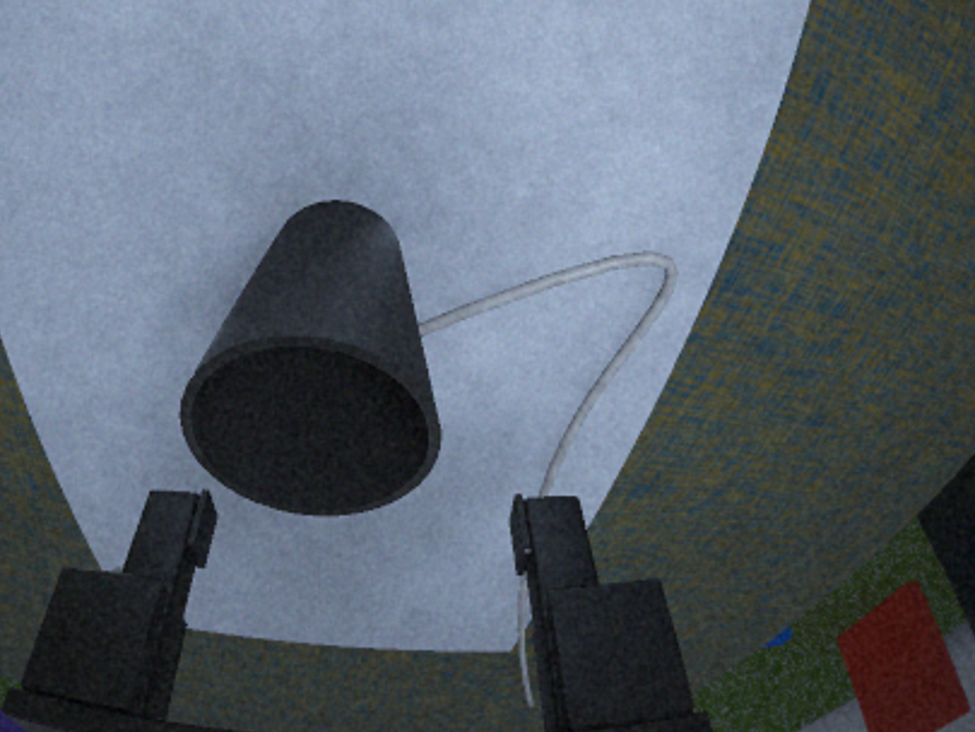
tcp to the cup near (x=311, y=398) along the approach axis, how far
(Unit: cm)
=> 5.9 centimetres
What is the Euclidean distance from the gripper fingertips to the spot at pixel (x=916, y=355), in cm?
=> 31.1 centimetres
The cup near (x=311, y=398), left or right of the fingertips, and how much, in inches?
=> left by 0.8 inches
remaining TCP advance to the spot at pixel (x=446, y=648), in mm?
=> 118 millimetres
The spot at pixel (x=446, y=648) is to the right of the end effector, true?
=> yes
